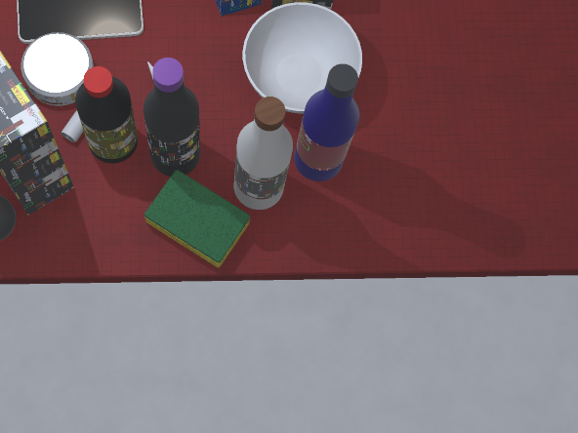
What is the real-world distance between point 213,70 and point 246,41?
6.9 cm

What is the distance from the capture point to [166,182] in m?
1.157

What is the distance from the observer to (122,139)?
3.707 ft

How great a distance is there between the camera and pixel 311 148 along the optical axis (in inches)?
43.77

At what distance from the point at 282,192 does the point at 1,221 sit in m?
0.327

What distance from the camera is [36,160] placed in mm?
1042

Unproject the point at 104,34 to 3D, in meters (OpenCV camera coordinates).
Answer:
(-0.228, -0.226, 1.228)

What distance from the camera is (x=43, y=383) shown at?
180.2 cm

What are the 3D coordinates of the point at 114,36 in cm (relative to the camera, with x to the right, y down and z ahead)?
(-21.7, -22.4, 123.2)

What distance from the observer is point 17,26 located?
1.230 m

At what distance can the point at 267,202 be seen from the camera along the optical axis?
116.1 cm

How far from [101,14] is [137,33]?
2.05 inches

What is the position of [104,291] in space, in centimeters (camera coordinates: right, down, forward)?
(-34.7, 14.1, 186.1)

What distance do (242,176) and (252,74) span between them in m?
0.164

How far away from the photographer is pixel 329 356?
1.858 metres

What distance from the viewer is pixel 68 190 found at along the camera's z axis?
117.2cm
